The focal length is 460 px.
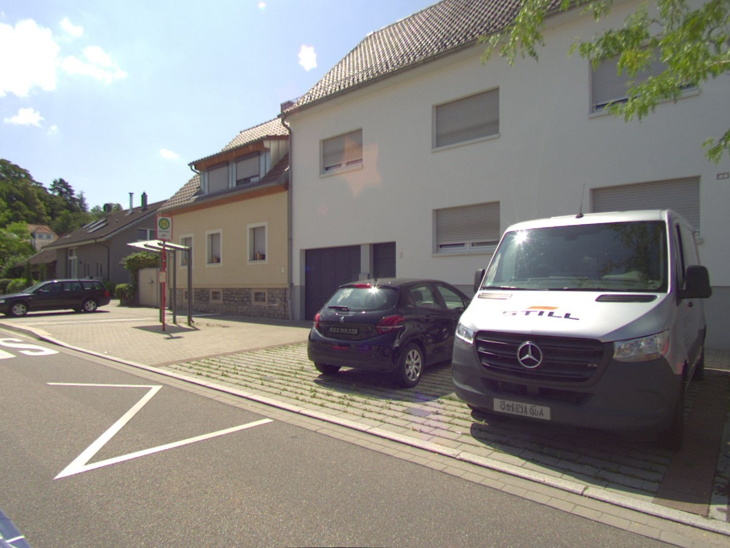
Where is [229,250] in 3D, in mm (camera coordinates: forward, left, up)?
(18918, 5741, 989)

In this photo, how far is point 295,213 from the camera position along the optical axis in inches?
648

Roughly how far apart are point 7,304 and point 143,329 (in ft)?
36.7

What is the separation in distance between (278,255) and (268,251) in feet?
2.04

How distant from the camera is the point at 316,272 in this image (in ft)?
53.1

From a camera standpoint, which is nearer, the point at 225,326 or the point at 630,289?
the point at 630,289

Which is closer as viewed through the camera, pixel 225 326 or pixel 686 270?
pixel 686 270

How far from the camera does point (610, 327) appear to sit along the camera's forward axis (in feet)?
12.5

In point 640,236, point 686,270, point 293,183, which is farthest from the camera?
point 293,183

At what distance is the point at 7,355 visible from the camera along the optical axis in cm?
748

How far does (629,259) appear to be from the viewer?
5593 millimetres

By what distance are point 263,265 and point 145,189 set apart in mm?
27481

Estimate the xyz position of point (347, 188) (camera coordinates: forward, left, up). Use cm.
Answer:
(1485, 60, 271)

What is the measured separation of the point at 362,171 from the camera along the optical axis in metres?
14.5

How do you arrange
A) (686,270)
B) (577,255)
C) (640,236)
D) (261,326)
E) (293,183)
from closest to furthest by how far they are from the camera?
(686,270) → (640,236) → (577,255) → (261,326) → (293,183)

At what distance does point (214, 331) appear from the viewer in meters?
10.6

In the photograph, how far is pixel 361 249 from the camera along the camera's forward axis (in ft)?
47.8

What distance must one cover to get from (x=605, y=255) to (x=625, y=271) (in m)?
1.60

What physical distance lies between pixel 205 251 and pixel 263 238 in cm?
389

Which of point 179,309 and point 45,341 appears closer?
point 45,341

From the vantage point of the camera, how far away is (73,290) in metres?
19.5

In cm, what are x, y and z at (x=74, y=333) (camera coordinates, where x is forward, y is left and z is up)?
(1049, 695, -137)

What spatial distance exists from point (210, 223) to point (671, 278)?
1852 cm
